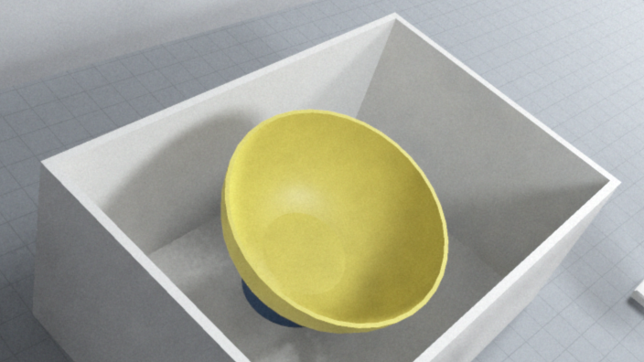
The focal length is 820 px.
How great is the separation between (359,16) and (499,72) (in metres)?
0.199

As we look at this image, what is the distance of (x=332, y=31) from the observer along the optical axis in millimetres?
1035

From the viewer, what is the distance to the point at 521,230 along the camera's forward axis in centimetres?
77.1

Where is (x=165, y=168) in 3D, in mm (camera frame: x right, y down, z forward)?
(-121, -10, 640)

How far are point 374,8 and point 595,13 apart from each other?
397 millimetres

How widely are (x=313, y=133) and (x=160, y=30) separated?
2.081ft

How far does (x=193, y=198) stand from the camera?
70.7cm

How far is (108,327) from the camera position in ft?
1.852

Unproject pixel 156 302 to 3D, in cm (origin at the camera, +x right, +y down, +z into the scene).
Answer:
(-10.0, 7.4, 50.3)

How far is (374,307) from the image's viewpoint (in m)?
0.606

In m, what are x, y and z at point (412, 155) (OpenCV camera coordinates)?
(0.091, -0.025, 0.827)

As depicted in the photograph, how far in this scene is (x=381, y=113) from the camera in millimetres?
832

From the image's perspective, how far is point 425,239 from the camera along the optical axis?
624 millimetres

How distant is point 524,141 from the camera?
0.730 m

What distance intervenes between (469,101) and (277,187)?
21.9 cm

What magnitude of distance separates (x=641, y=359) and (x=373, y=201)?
13.33 inches

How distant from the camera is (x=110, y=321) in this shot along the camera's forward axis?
21.99 inches

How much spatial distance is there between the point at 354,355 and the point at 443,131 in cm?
23.3
